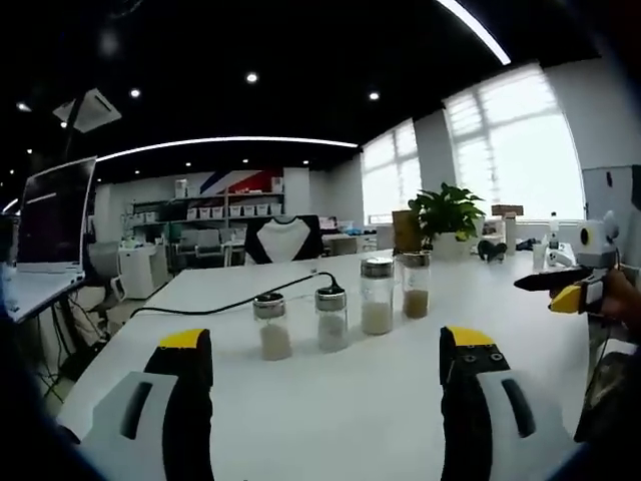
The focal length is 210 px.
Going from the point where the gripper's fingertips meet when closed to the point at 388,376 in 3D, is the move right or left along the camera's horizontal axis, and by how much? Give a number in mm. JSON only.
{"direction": "right", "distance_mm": 75}

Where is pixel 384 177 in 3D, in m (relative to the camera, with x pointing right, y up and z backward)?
(1.076, 1.140, -3.778)

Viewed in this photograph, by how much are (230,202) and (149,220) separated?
213.1 cm

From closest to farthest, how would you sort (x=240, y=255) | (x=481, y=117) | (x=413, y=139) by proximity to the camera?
(x=481, y=117)
(x=413, y=139)
(x=240, y=255)

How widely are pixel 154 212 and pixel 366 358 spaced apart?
5.296 metres

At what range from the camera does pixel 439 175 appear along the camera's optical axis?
253.7cm

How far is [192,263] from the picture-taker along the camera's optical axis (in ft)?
12.222

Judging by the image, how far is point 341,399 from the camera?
174 mm

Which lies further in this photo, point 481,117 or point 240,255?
point 240,255

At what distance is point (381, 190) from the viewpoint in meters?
3.895

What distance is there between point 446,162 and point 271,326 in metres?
2.944

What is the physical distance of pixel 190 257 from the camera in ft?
12.233

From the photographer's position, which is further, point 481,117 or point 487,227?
point 481,117

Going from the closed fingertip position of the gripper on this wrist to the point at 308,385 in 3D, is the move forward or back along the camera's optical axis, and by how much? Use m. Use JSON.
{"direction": "forward", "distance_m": 0.075}

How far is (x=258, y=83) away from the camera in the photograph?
223.7 centimetres

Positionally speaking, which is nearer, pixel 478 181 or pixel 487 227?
pixel 487 227

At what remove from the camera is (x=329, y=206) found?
559.7 centimetres

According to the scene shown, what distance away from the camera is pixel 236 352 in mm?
261

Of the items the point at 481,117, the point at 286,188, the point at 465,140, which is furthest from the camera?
the point at 286,188

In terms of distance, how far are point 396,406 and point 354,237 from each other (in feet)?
10.221

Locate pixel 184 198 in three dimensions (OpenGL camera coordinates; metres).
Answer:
(-3.396, 0.932, -4.125)

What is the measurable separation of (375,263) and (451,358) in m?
0.245

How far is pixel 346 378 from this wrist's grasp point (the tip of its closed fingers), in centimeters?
14.8

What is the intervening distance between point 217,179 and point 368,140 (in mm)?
3760

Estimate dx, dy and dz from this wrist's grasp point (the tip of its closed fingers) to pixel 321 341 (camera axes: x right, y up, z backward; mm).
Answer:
(-6, -97, -152)

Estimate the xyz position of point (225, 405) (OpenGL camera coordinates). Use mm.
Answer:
(-107, -176, -149)

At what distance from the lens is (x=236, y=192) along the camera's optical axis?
15.511 feet
